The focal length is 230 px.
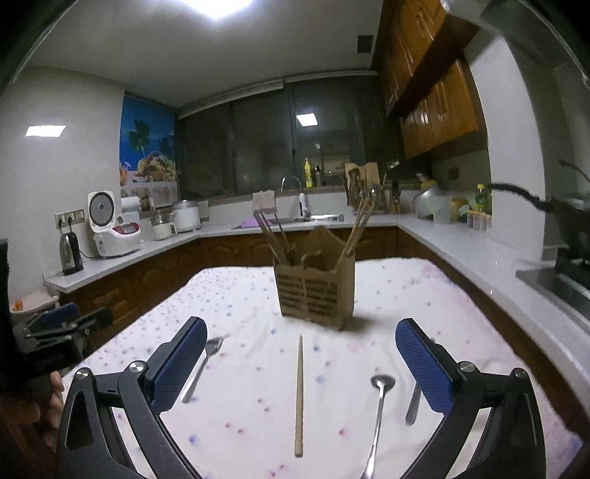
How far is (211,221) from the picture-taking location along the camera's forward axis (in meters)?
2.180

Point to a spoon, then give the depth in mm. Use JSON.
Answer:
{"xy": [379, 409], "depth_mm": 214}

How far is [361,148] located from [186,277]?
184.0 centimetres

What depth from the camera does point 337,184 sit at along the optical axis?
6.584ft

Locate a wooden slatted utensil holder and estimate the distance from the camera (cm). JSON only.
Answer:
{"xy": [315, 295], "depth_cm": 41.3}

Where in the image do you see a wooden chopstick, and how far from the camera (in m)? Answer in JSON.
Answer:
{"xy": [299, 394], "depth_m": 0.258}

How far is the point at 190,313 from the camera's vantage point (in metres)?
0.499

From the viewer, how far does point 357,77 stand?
170.8 centimetres

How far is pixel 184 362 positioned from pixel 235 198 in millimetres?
2167

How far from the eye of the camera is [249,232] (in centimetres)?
152.7

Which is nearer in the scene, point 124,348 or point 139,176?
point 124,348

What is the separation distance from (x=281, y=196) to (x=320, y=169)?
45.3 centimetres

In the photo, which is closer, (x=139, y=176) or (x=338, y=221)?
(x=338, y=221)

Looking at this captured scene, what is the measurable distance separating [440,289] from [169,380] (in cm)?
57.4

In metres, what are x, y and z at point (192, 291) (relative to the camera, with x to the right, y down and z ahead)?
(-0.327, 0.119, 0.635)

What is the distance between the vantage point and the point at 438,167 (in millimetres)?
1642

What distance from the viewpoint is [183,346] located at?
0.261 feet

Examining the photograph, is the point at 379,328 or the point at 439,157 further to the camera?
the point at 439,157

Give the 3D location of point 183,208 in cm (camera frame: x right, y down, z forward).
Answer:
(-100.7, -38.6, 176.2)

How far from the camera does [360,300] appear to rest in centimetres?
50.3
